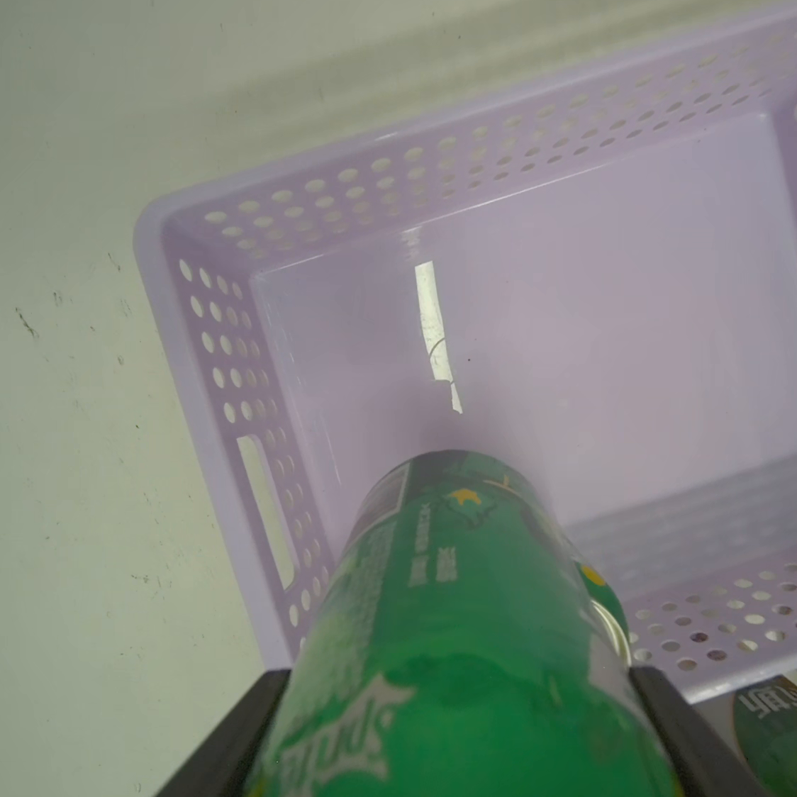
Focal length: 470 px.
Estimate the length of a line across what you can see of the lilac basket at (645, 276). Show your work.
Actual size ≈ 25.2 cm
Opposite edges: (525, 85), (715, 693)
Size in the image = sqrt((715 - 525)^2 + (693 - 85)^2) = 637 px
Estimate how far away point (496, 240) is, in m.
0.273
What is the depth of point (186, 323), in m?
0.193
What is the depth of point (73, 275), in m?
0.271
